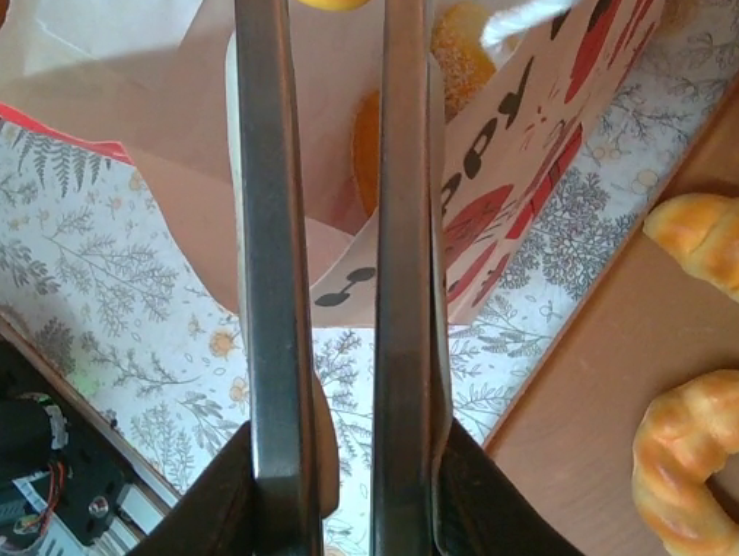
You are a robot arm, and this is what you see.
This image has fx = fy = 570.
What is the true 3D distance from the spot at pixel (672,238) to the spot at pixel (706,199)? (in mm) roughly 25 mm
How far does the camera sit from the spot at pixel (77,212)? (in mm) The spot at pixel (77,212) sits about 489 mm away.
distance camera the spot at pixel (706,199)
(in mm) It's roughly 294 mm from the lens.
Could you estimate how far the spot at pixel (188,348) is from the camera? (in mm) 430 mm from the camera.
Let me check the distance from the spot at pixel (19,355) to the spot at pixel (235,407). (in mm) It comes to 226 mm.
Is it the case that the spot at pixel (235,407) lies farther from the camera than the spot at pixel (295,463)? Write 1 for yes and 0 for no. 1
